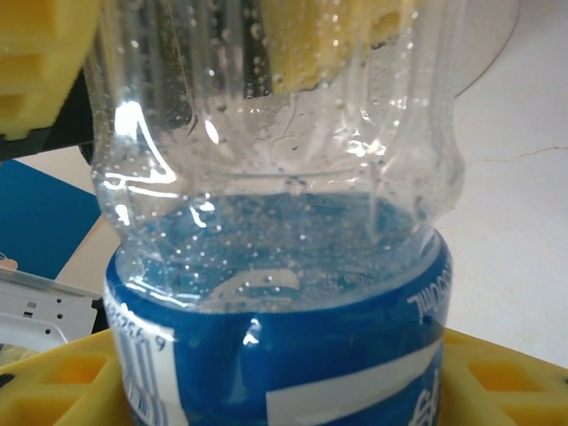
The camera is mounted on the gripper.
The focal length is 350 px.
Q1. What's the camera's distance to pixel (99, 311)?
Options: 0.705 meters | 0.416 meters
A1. 0.416 meters

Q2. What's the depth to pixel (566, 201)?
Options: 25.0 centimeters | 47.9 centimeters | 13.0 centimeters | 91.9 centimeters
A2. 25.0 centimeters

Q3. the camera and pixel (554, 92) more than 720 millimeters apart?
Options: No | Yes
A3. No

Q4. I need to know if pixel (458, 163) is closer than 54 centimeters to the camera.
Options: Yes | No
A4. Yes

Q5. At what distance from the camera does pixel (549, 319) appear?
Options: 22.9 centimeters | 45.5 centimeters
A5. 22.9 centimeters

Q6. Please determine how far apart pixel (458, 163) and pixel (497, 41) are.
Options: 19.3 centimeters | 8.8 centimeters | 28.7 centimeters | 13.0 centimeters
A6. 13.0 centimeters

